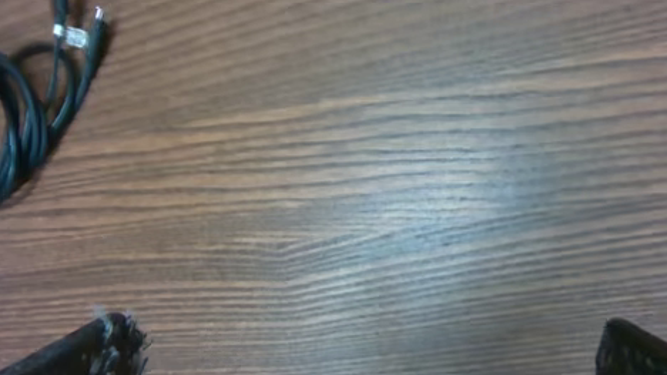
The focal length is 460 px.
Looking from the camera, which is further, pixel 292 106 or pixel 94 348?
pixel 292 106

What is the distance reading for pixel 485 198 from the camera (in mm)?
219

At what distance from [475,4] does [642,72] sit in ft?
0.289

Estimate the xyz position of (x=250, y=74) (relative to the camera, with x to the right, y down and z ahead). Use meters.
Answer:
(-0.046, -0.063, 0.263)

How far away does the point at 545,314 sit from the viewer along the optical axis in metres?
0.205

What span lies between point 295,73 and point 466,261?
0.135 metres

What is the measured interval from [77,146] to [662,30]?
32.4cm

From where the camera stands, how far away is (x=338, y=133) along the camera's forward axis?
24.4 cm

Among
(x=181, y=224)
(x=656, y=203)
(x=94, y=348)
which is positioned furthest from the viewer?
(x=181, y=224)

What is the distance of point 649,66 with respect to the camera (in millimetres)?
206

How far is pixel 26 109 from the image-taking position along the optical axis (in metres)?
0.274

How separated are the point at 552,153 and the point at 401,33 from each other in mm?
100

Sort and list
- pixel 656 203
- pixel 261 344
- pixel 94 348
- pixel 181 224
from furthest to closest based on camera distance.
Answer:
pixel 181 224 > pixel 261 344 > pixel 656 203 > pixel 94 348

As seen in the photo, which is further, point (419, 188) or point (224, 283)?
point (224, 283)

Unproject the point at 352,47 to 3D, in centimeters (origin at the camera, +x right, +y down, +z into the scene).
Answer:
(1.1, -7.6, 24.8)

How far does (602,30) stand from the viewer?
0.702 feet

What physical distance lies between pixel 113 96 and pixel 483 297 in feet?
0.782

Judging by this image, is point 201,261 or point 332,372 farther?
point 201,261

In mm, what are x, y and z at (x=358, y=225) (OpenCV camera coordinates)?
(13, 19, 235)

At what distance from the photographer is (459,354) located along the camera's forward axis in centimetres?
21.3

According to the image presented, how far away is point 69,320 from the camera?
0.893 feet

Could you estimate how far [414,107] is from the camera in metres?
0.235

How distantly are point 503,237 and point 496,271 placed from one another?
0.054 feet
